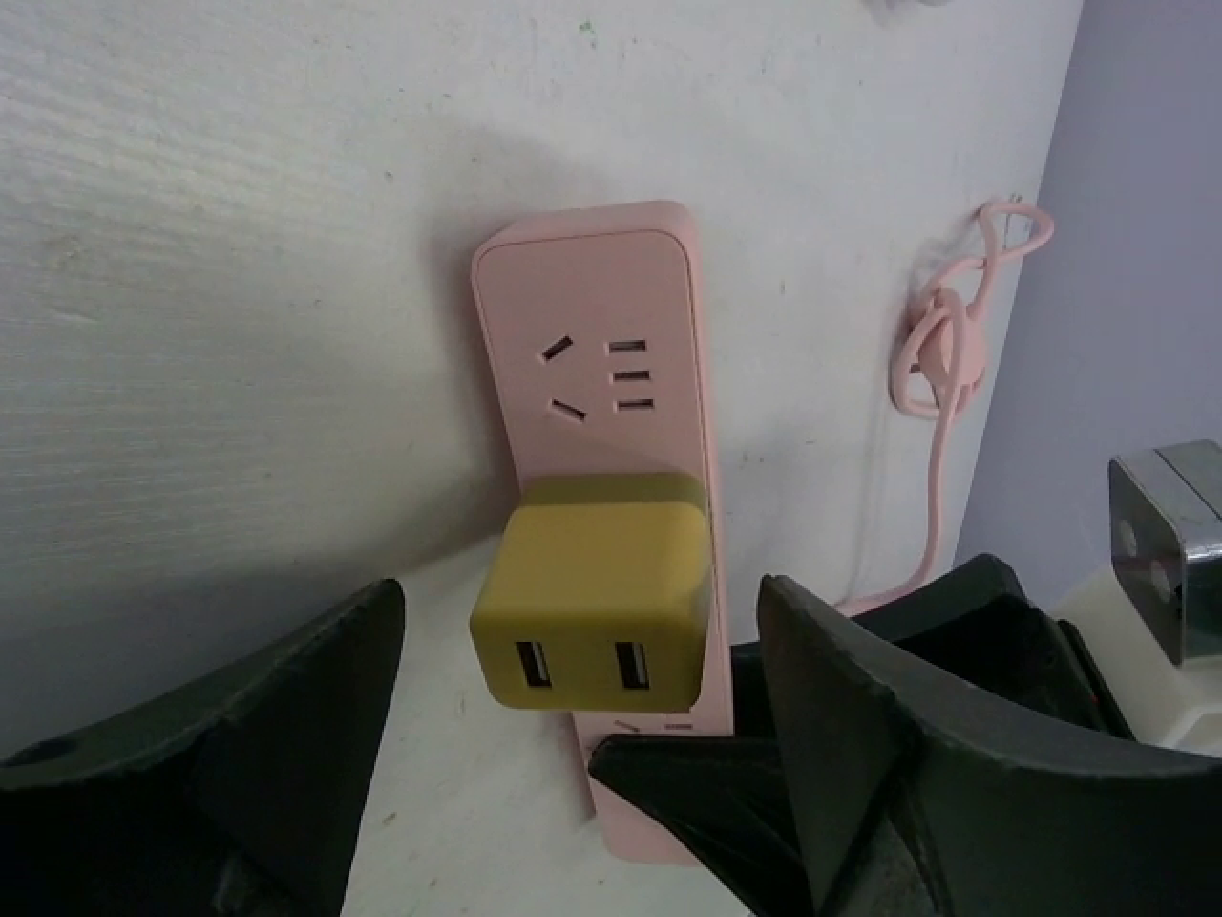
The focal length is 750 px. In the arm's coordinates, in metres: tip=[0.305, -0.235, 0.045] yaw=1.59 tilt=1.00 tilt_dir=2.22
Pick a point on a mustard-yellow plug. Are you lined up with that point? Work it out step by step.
Mustard-yellow plug: pixel (596, 612)
Spot straight below the gripper: (582, 587)
Error right in the image ~ -0.014 m
Error up in the image ~ 0.006 m, ignoring height (the point only appears below the landing spot because of the viewpoint)
Image right, in the arm's axes = (cos(yaw), sin(yaw)) = (cos(1.59), sin(1.59)) = (-0.019, 1.000)
Image up, in the arm's axes = (-sin(yaw), cos(yaw)) = (-1.000, -0.019)
Move = error right * image right + error up * image up = -0.014 * (-0.019, 1.000) + 0.006 * (-1.000, -0.019) = (-0.006, -0.014) m
Target = tip + move = (0.305, -0.235) + (-0.006, -0.014) = (0.299, -0.249) m
Distance to move = sqrt((-0.006)**2 + (-0.014)**2) = 0.015 m
Lined up (within 0.02 m)? 0.015 < 0.02, so yes
